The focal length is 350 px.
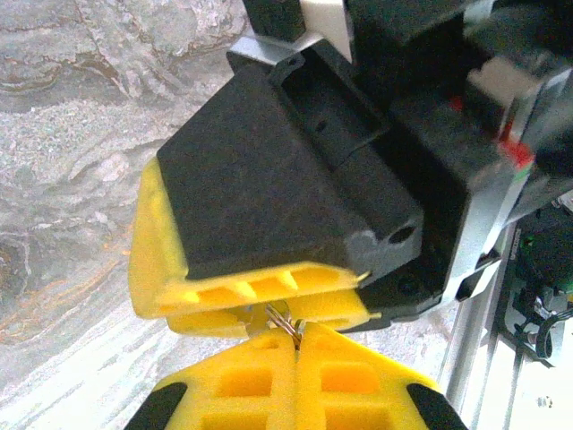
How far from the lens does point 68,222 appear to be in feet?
0.71

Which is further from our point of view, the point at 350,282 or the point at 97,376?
the point at 97,376

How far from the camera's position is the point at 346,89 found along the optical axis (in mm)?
82

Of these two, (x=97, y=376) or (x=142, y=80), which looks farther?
(x=142, y=80)

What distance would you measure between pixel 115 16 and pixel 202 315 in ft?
0.97

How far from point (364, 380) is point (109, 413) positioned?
0.595ft

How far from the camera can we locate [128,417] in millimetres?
192

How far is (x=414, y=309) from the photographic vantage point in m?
0.10

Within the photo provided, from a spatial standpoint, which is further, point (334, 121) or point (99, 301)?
point (99, 301)

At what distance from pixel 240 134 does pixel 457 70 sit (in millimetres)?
46

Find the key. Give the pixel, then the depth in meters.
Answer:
(282,319), 0.096 meters

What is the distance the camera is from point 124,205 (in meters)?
0.23

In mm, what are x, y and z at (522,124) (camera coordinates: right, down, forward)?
(37, -15, 55)

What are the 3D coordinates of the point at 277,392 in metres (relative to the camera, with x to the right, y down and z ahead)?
(-0.002, 0.031, 0.061)

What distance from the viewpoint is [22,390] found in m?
0.18

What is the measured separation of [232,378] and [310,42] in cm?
11.2

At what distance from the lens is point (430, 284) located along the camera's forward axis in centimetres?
9.2

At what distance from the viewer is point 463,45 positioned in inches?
2.39
